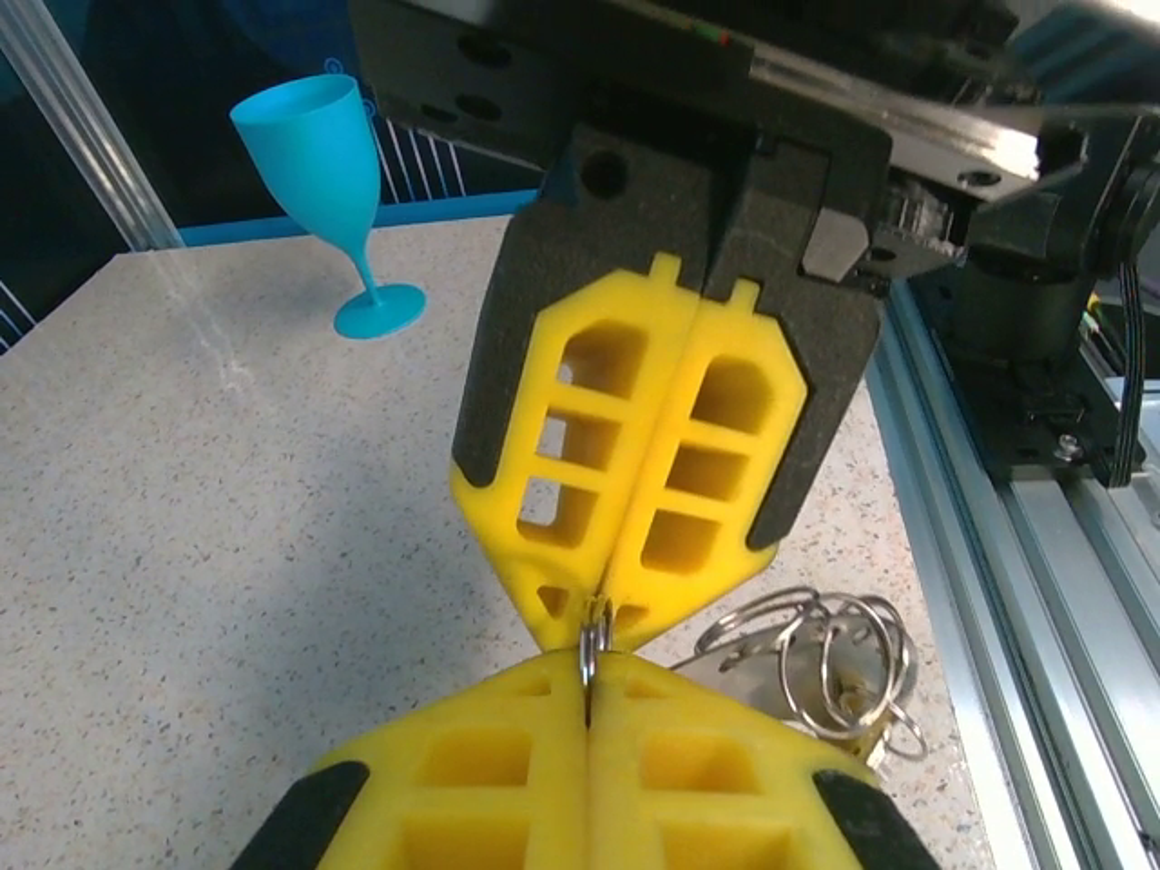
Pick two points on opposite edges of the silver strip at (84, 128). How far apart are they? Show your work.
Real size ≈ 5.2 cm
Opposite edges: (62, 142), (109, 114)
Apparent size = √((109 - 62)² + (142 - 114)²) = 55 px
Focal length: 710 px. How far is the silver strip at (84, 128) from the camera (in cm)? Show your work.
Depth = focal length · real size / apparent size = 710 · 5.2 / 55 = 67.1 cm
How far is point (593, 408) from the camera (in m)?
0.095
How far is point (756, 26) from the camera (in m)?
0.088
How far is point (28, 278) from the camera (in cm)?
65.3
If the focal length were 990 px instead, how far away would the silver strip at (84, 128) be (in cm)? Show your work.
Depth = focal length · real size / apparent size = 990 · 5.2 / 55 = 93.6 cm
